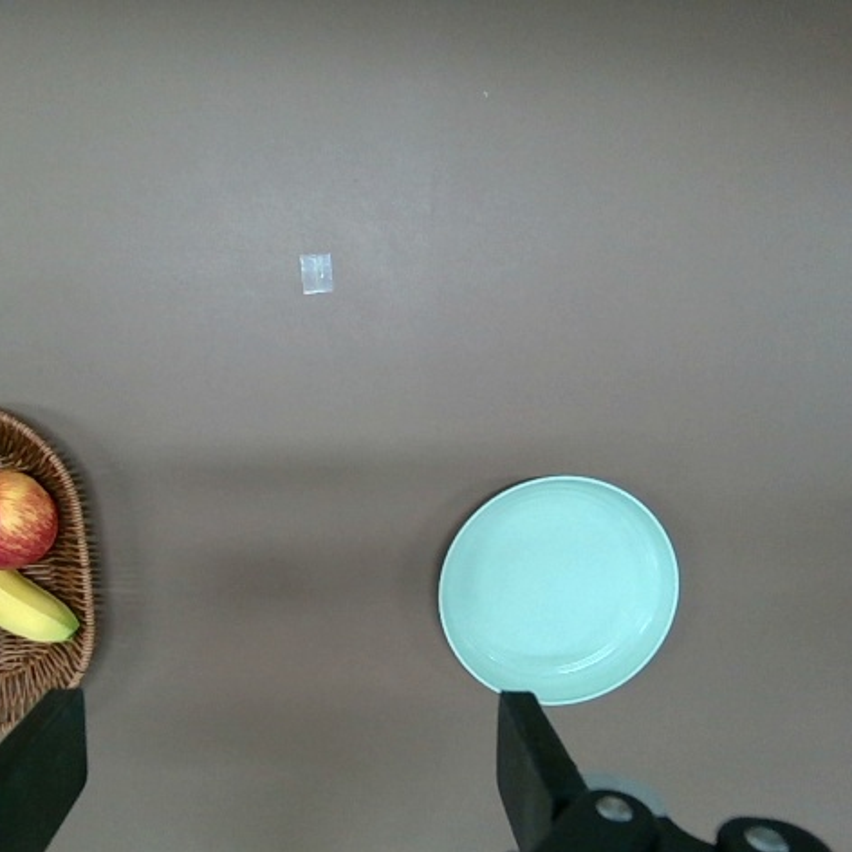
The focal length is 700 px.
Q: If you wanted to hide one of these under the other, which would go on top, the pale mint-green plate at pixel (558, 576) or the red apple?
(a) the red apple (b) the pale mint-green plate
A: b
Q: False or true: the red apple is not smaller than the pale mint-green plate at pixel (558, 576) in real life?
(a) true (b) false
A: b
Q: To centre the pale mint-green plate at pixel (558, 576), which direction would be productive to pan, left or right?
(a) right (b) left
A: a
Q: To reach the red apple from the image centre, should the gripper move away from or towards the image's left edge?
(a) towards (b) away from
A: a
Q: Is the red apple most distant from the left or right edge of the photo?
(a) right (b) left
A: a
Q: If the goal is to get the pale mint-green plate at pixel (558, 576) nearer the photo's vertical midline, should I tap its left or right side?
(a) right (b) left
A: a
